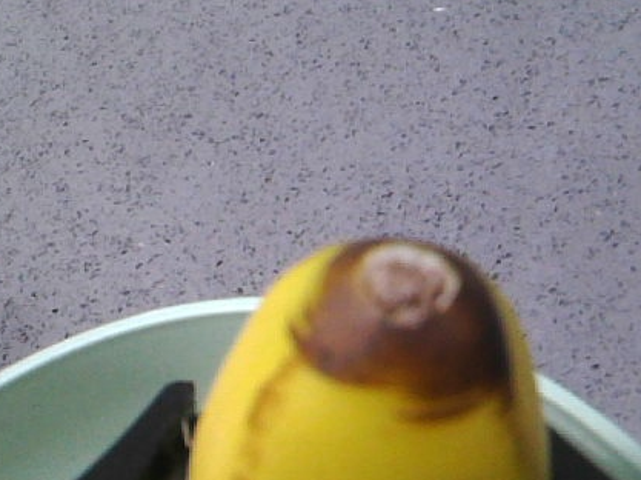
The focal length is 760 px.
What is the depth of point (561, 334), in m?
0.253
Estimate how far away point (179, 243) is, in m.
0.309
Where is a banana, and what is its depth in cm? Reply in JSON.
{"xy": [369, 460], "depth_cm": 7.0}
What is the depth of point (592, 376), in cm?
24.2
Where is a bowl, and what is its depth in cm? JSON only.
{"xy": [17, 437], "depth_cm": 16.9}
